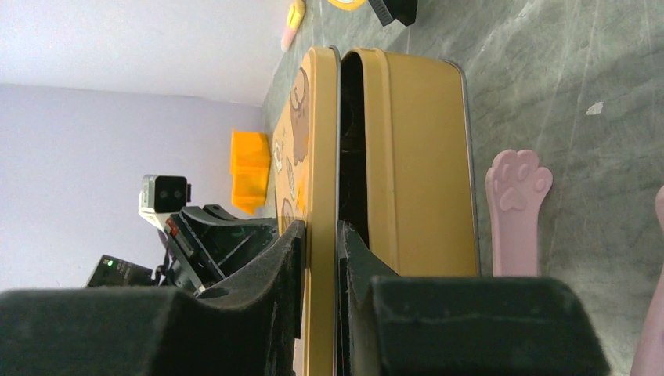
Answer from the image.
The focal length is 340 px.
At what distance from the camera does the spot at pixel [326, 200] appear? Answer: 0.140 m
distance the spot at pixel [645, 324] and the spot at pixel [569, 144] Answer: 0.061 m
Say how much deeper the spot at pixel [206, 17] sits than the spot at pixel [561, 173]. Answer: 0.389 m
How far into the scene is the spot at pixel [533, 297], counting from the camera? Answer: 0.033 m
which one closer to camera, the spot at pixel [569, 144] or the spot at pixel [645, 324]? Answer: the spot at pixel [645, 324]
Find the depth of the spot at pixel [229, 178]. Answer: 0.893 m
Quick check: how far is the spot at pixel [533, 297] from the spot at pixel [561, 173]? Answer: 0.115 m
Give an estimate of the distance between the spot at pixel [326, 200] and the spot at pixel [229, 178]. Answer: 0.804 m
